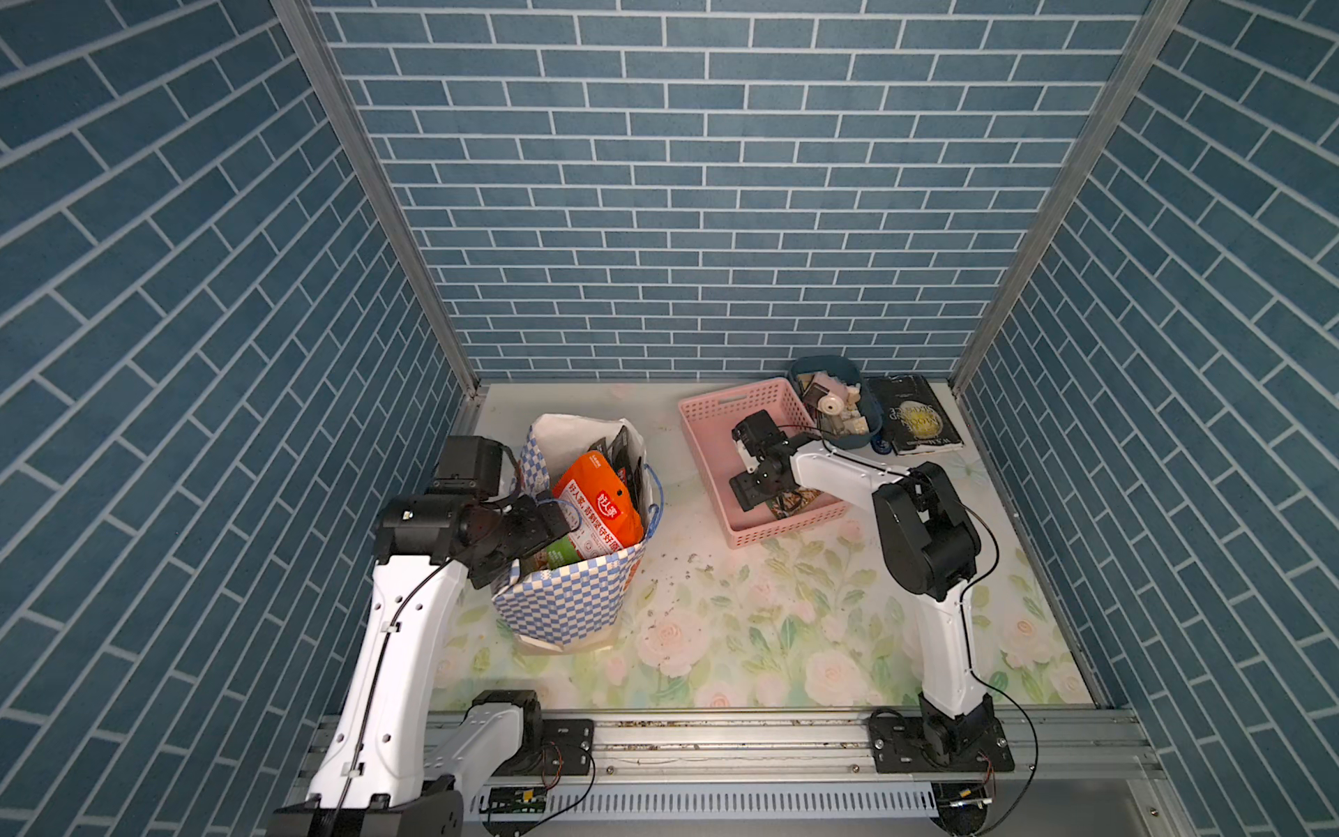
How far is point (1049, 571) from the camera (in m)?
0.977
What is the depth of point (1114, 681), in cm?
82.0
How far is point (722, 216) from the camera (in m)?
0.956
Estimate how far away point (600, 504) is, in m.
0.753
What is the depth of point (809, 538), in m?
0.975
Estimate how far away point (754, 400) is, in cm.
114.6
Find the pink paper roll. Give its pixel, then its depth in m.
(831, 405), 1.106 m
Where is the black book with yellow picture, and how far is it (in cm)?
(912, 420), 114.5 cm
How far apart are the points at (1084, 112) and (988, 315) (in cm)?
38.9
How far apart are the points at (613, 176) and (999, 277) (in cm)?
80.3
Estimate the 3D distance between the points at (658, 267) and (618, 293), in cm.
10.8
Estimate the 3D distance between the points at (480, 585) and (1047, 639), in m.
0.900
